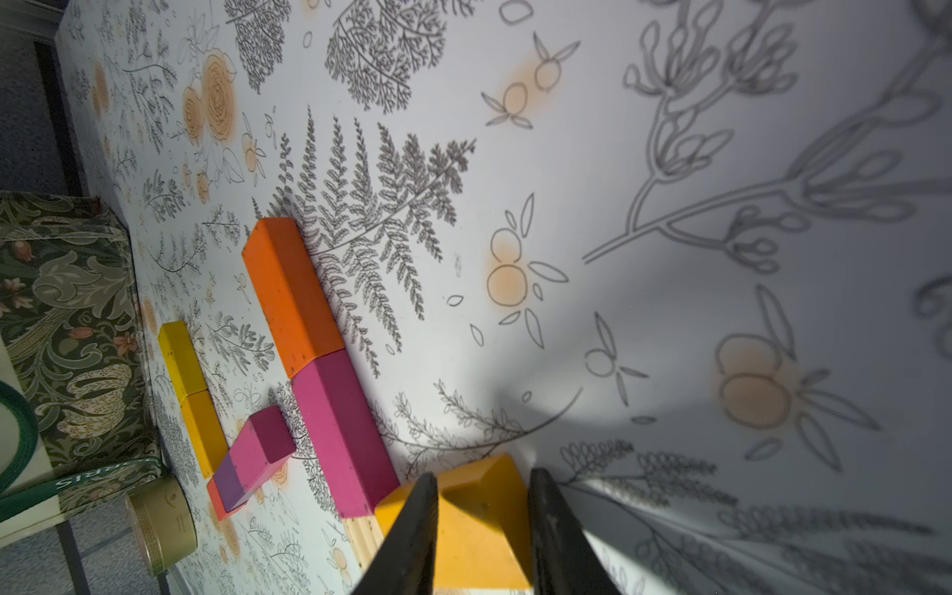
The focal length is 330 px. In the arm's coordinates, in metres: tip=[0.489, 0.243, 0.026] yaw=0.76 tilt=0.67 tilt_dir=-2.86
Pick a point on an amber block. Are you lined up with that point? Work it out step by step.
Amber block: pixel (479, 531)
Spot straight below the gripper: (482, 490)
Offset right in the image ≈ 0.001 m
Offset up in the image ≈ -0.011 m
Image right, in the arm's axes = (cos(yaw), sin(yaw)) = (cos(0.76), sin(0.76)) = (0.725, 0.689)
Image up, in the arm's axes = (-sin(yaw), cos(yaw)) = (-0.689, 0.725)
Move = offset right × image right + offset up × image up = 0.001 × (0.725, 0.689) + (-0.011) × (-0.689, 0.725) = (0.008, -0.007) m
New position = tip + move = (0.489, 0.243) + (0.008, -0.007) = (0.497, 0.236) m
Distance to move = √(0.008² + (-0.007)²) = 0.011 m
Lined up (within 0.02 m)? 0.011 < 0.02, so yes
